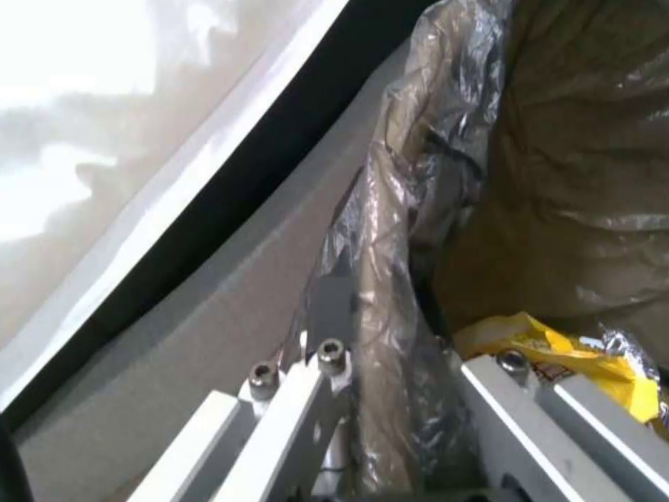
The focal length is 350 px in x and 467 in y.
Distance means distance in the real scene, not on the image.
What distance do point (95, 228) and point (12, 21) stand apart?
124 millimetres

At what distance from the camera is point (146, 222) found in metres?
0.334

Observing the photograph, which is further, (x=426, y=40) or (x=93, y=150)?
(x=93, y=150)

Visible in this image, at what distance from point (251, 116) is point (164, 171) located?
9.3 centimetres

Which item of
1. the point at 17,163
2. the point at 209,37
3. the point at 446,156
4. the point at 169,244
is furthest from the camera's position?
the point at 169,244

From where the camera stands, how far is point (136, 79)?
27.3 cm

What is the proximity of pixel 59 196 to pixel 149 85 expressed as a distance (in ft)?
0.313

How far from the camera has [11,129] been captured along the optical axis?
238 millimetres

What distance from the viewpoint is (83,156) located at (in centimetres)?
27.1

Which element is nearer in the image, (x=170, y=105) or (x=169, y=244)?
(x=170, y=105)

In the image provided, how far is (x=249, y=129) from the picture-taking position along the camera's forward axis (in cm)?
36.0

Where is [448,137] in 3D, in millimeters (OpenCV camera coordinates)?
(42, -31, 127)

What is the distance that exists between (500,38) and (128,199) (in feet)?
1.010

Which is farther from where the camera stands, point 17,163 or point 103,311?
point 103,311

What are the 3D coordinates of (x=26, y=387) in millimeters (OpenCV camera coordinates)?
(-295, 98, 331)

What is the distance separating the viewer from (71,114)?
0.256m

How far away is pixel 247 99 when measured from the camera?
0.349 metres

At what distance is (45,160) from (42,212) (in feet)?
0.108

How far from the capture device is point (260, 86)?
35.3 cm

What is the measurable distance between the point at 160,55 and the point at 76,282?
0.171 meters

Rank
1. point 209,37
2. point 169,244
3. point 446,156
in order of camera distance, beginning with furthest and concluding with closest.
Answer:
point 169,244 > point 209,37 > point 446,156

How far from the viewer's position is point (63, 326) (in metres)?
0.324

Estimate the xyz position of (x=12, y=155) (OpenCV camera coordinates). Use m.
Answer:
(-0.226, -0.050, 0.244)
